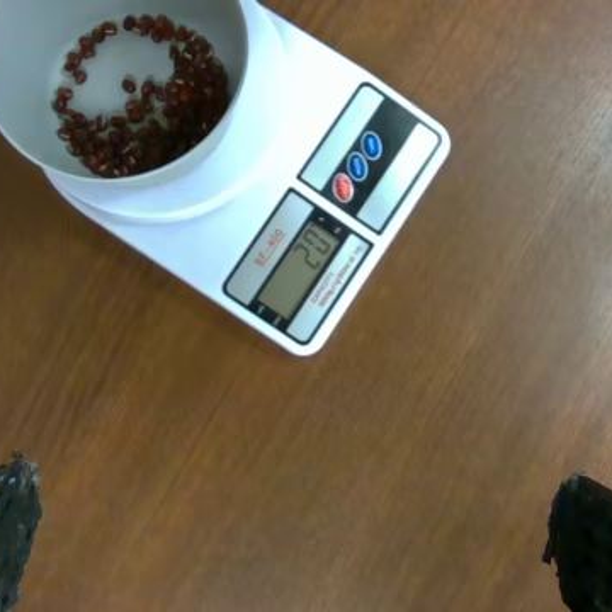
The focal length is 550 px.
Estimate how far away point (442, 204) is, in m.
0.321
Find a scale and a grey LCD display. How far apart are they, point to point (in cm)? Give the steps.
Scale: at (315, 175), depth ≈ 30.1 cm
Grey LCD display: at (305, 262), depth ≈ 29.8 cm
Gap across the image ≈ 4.8 cm
Depth gap = 30.1 − 29.8 = 0.3 cm
Straight-line distance = √(gap across the image² + depth gap²) = √(4.8² + 0.3²) = 4.8 cm
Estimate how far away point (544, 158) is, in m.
0.324
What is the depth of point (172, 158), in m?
0.276
